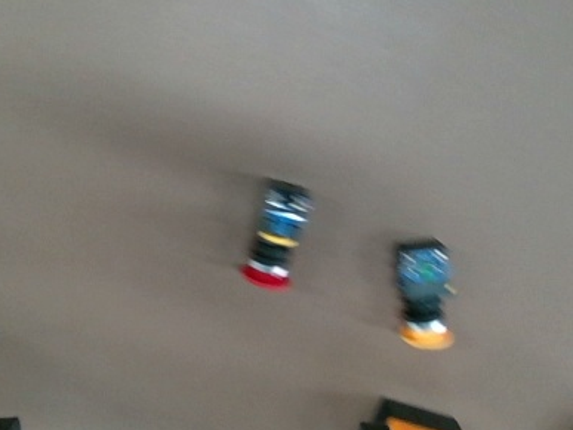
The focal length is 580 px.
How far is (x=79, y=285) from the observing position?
458mm

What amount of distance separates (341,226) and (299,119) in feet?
0.296

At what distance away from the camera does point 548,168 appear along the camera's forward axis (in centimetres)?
45.4

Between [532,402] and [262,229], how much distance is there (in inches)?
11.44

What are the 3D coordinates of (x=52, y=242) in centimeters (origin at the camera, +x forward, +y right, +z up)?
(44.6, -18.9, -2.2)

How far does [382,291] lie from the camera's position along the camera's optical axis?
0.475 m

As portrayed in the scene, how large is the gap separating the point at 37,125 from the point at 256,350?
0.253 metres

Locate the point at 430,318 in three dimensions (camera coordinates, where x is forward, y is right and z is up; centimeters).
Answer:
(45.7, 11.1, -8.1)

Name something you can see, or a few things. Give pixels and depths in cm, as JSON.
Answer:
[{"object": "red-capped button", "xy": [277, 239], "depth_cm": 42.1}]

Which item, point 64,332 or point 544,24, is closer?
point 544,24

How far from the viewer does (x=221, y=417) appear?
501mm

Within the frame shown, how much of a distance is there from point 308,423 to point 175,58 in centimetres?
32.8

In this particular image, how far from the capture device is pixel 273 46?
0.416m

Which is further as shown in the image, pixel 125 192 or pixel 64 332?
pixel 64 332

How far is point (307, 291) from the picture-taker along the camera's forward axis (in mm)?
471

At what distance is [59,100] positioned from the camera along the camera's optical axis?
0.416m

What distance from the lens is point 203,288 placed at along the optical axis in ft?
1.526

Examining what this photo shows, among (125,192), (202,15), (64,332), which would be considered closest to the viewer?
(202,15)
